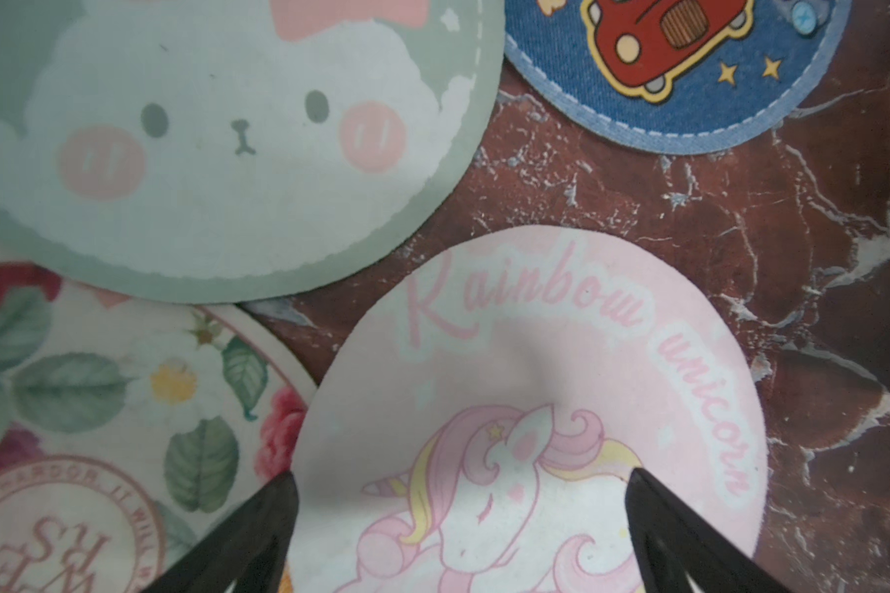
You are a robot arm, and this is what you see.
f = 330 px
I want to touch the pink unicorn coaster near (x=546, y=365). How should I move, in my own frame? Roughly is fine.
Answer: Right 3 centimetres; up 1 centimetre; forward 3 centimetres
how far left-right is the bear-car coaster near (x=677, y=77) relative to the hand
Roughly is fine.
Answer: Right 8 centimetres
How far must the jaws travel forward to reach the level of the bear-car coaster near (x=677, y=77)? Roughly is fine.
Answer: Around 9 centimetres
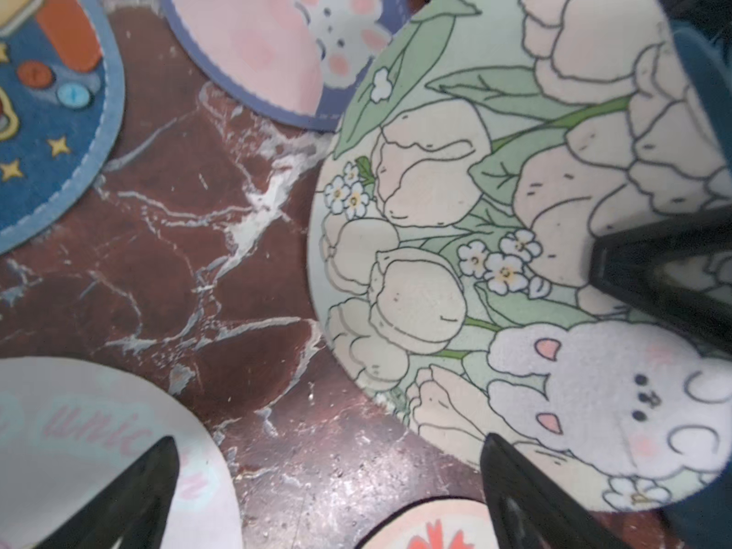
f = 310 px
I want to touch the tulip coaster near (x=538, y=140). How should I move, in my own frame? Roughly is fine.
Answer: Right 7 centimetres; up 8 centimetres; forward 4 centimetres
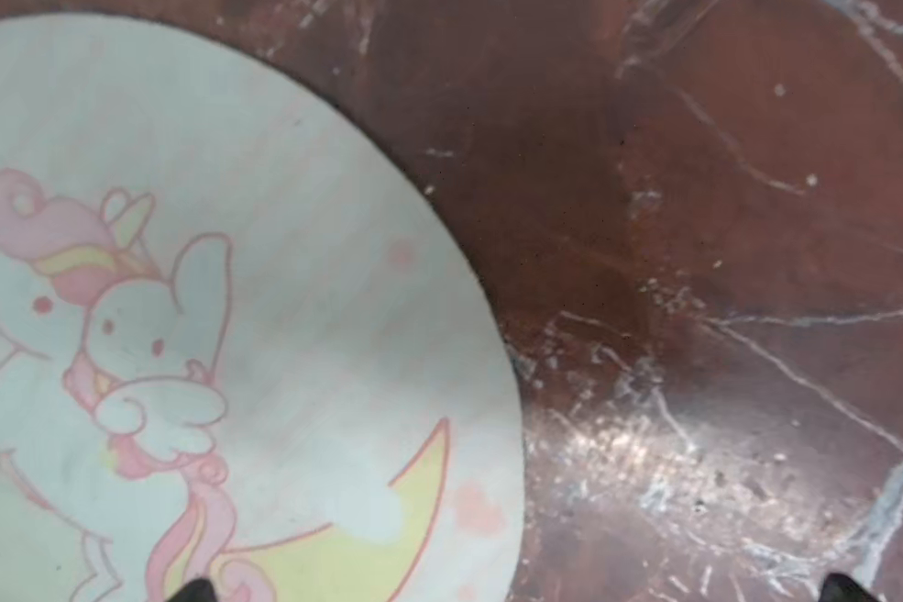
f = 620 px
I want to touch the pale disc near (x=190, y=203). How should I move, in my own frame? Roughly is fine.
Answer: Left 7 centimetres; up 4 centimetres; forward 6 centimetres
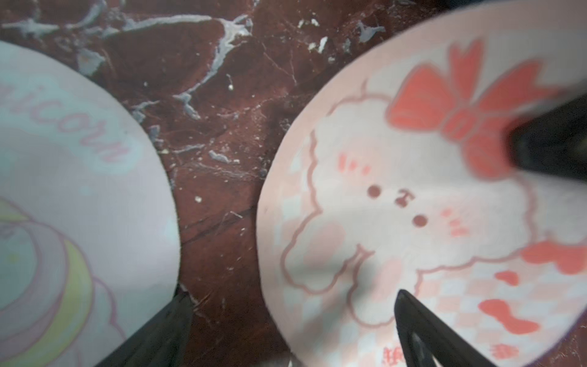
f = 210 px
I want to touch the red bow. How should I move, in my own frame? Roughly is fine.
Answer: Right 5 centimetres; up 8 centimetres; forward 2 centimetres
